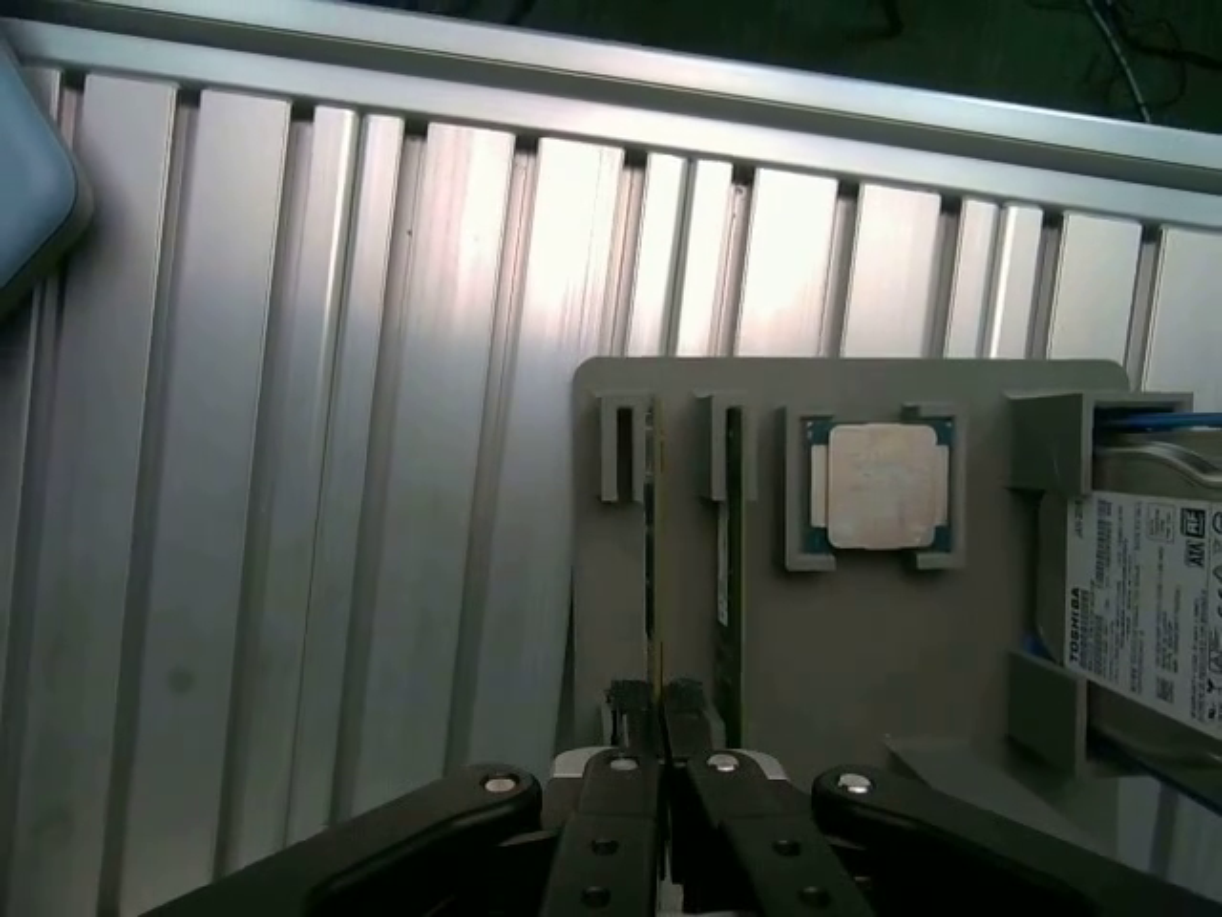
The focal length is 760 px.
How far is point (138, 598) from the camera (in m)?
0.267
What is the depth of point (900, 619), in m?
0.274
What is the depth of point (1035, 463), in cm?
26.1
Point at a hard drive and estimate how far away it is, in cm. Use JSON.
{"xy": [1146, 614], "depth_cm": 21.8}
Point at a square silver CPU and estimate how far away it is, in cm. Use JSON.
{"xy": [883, 484], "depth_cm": 25.9}
